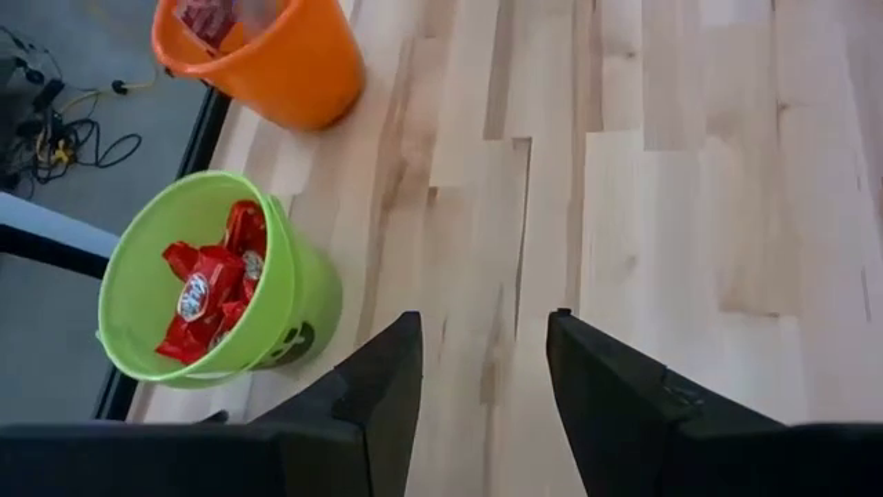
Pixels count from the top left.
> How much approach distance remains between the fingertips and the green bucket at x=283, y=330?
6.4 in
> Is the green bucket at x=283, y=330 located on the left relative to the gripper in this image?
Yes
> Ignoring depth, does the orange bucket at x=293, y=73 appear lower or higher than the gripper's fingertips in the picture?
Higher
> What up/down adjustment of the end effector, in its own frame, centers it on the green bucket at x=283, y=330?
Down 3.7 in
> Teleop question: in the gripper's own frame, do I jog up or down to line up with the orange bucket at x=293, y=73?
Up
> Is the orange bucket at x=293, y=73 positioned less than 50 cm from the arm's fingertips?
Yes
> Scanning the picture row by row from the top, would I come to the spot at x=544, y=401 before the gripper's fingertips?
No
